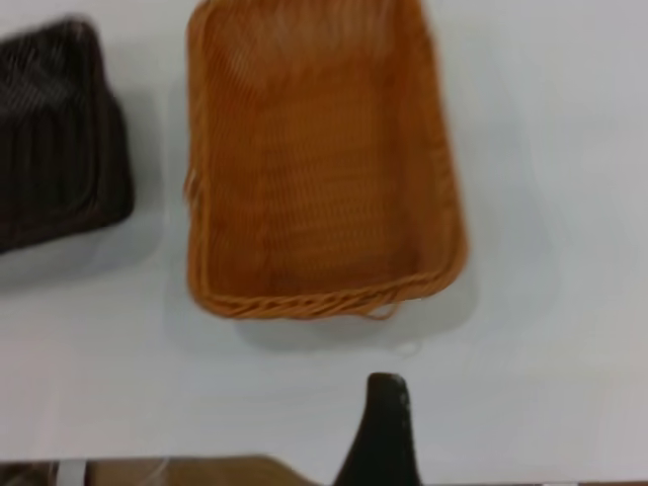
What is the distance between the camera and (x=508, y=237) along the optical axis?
0.487 metres

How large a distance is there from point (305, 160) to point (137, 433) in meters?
0.265

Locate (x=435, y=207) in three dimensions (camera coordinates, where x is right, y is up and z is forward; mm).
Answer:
(86, 30, 450)

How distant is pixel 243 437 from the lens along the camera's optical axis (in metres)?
0.469

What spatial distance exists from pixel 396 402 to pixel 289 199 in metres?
0.429

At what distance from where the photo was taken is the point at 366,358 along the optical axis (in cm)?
47.4

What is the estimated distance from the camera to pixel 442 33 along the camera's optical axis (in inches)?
22.43

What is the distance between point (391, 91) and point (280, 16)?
0.120 metres

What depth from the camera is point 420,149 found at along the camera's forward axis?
0.483 m

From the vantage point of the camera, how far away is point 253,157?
545mm

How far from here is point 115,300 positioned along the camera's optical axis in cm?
53.3

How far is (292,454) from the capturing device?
1.503ft

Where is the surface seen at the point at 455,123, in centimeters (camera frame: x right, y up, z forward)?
(11.8, 10.8, 53.4)

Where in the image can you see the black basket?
(55,142)

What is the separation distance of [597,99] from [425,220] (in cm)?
18.5
